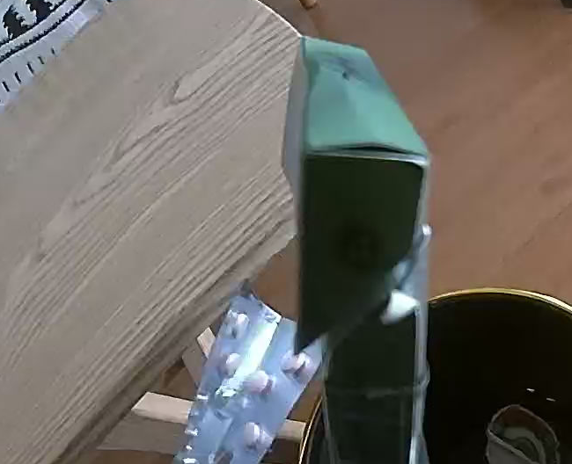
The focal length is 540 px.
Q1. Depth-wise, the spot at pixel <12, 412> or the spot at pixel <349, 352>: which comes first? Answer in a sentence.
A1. The spot at pixel <349, 352> is closest.

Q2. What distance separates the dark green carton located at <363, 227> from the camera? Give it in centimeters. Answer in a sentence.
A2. The dark green carton located at <363, 227> sits about 5.5 cm away.

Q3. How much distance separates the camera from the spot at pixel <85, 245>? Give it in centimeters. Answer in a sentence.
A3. The spot at pixel <85, 245> sits about 29.3 cm away.

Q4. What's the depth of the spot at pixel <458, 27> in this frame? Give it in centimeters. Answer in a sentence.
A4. I'd say 93.3 cm.

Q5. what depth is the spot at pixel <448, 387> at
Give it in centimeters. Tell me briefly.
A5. Somewhere near 44.7 cm.

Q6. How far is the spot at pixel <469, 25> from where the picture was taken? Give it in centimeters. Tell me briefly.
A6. About 91.9 cm.

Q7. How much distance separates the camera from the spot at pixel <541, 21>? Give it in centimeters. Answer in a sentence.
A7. That's 83.5 cm.

